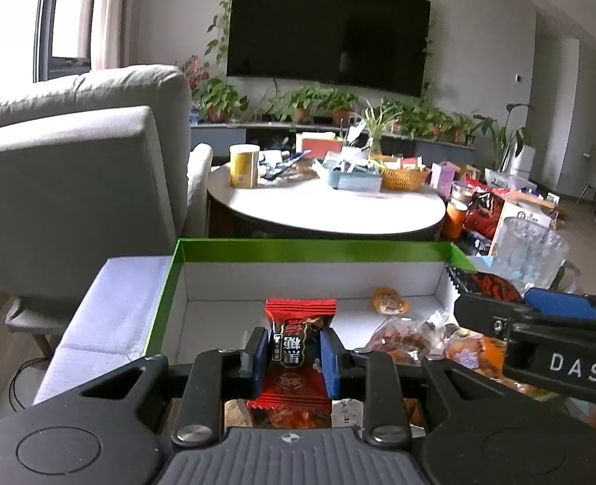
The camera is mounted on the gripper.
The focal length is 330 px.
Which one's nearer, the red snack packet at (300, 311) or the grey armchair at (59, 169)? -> the red snack packet
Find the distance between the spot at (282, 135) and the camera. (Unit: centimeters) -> 234.3 cm
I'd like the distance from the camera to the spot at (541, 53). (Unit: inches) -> 105.1 in
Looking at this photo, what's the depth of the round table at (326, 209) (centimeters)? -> 84.9 cm
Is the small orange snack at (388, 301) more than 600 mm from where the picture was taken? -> nope
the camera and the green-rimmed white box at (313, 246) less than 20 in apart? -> yep
